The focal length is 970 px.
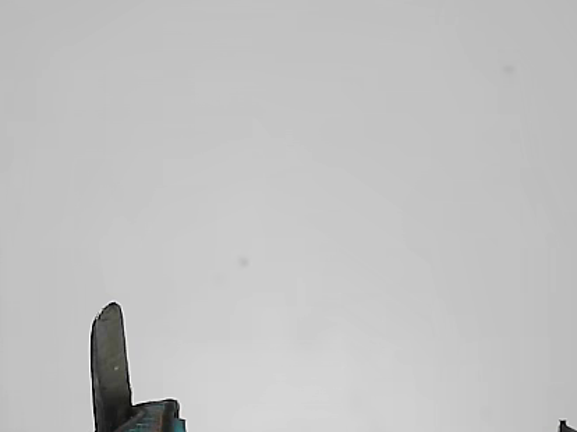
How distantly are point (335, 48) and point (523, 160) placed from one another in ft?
0.260

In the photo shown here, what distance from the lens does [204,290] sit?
0.991ft

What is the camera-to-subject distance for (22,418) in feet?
0.933

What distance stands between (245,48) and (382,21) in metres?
0.051

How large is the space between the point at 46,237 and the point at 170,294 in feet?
0.157

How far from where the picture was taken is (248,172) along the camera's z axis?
32.1cm

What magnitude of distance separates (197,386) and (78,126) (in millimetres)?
105

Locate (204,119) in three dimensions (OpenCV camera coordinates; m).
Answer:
(-0.029, -0.033, 0.331)

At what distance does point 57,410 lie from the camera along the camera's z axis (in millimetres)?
286

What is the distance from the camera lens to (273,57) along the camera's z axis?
34.2 cm

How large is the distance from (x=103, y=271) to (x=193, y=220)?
3.3 cm

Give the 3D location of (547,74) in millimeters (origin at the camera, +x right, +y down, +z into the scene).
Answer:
(95, -52, 337)

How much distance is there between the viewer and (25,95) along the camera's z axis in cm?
34.0

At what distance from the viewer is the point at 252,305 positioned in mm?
299

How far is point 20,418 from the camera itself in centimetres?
28.5

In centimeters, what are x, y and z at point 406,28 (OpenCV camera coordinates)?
(4.3, -6.9, 34.7)

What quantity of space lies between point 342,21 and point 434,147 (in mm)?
62

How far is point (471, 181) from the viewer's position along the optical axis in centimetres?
31.8
